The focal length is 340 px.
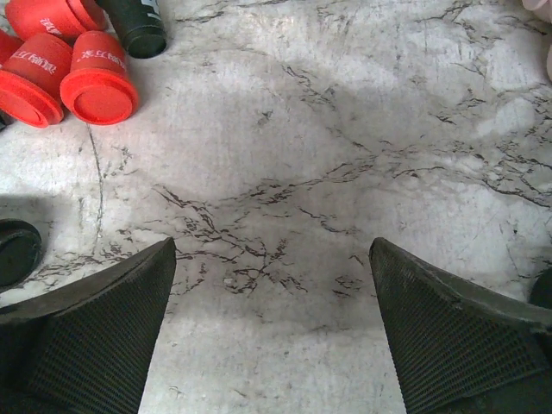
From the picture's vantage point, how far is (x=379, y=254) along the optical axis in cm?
13.8

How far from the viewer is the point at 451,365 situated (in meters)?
0.08

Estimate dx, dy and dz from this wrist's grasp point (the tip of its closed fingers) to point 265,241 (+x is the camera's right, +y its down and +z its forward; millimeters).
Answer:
(-1, -1, 31)

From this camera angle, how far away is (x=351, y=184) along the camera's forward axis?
18.7 centimetres

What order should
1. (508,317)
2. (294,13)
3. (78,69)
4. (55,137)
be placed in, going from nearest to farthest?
1. (508,317)
2. (78,69)
3. (55,137)
4. (294,13)

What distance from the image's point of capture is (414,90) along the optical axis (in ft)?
0.66

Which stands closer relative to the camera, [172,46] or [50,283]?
[50,283]

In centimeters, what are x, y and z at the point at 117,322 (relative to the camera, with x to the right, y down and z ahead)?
(-4.5, 3.2, 9.4)

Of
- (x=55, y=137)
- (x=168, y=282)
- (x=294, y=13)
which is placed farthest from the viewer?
(x=294, y=13)

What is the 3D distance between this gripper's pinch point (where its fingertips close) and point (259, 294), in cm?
3.6

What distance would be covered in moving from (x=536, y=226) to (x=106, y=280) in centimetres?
20.9

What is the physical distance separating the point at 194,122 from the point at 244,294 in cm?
10.1

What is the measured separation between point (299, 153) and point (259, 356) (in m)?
0.11

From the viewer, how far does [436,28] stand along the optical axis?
0.691 ft

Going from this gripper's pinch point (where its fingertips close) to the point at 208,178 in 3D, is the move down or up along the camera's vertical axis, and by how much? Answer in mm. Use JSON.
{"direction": "up", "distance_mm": 35}

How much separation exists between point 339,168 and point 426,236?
59mm

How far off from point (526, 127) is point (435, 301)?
0.544ft

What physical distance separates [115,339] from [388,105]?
18.0 centimetres

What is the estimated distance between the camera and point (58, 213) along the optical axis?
18.2cm

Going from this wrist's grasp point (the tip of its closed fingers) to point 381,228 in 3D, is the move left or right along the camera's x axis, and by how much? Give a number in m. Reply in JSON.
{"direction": "right", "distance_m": 0.061}

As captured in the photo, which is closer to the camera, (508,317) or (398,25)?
(508,317)

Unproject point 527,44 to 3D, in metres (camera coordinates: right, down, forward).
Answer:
(0.155, -0.102, 0.208)

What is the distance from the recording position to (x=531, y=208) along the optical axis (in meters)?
0.18

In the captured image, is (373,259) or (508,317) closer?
(508,317)

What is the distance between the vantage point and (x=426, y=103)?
19.9 centimetres

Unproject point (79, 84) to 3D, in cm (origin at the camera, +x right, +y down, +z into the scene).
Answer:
(-9.7, -6.1, 16.4)

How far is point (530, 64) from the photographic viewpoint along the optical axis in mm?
205
